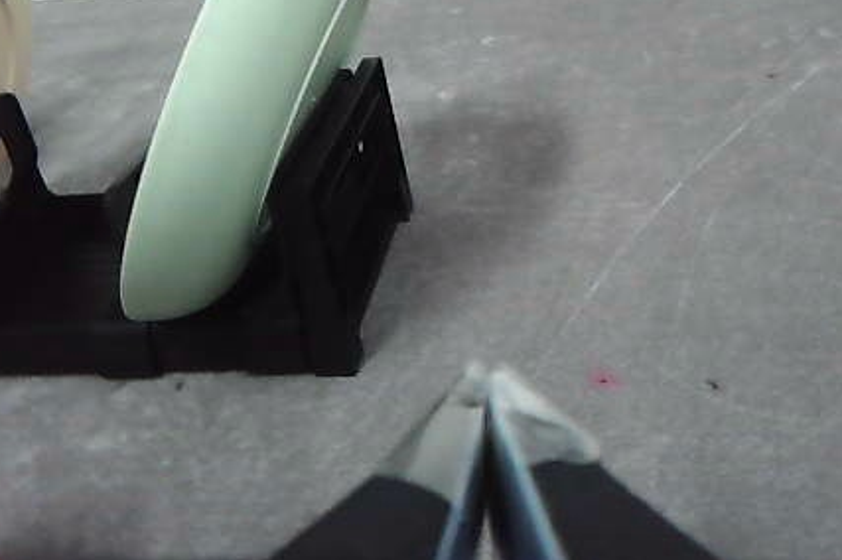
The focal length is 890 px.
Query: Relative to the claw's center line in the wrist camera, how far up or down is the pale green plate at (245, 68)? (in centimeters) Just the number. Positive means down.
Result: -2.4
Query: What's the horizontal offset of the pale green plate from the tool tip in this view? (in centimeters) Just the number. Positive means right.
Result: -6.6
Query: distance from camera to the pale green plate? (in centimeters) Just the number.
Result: 24.3
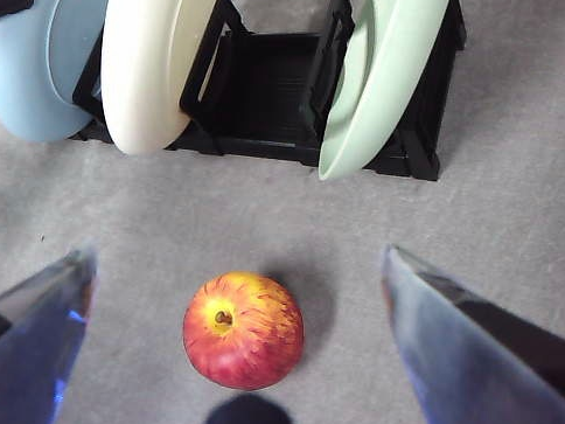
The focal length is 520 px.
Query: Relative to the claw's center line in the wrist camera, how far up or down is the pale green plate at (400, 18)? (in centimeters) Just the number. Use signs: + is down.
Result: -4.6
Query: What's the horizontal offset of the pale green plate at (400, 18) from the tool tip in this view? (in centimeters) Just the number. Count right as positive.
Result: +6.9
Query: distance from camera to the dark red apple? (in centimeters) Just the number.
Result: 31.2
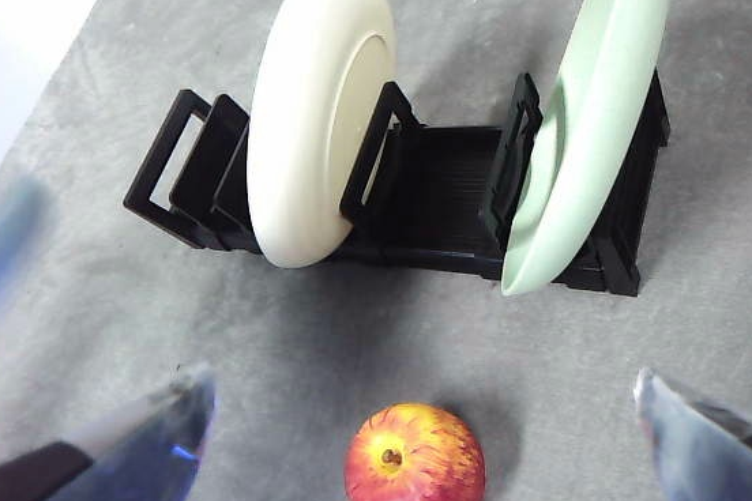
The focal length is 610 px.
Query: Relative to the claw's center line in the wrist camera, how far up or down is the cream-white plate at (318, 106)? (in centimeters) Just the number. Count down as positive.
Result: -3.4
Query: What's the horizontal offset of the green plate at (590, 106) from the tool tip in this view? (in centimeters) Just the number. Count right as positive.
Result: +6.0
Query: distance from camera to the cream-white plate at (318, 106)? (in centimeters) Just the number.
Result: 32.3
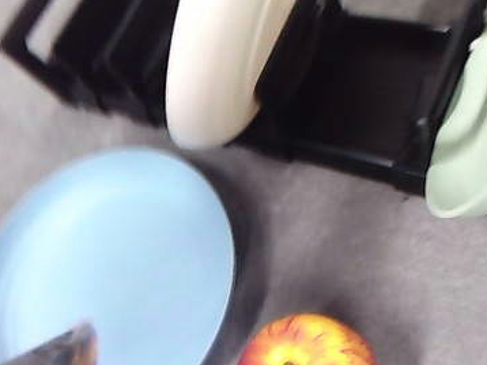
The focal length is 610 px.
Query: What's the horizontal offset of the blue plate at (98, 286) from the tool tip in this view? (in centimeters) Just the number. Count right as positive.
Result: -14.6
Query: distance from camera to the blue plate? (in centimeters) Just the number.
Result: 42.5
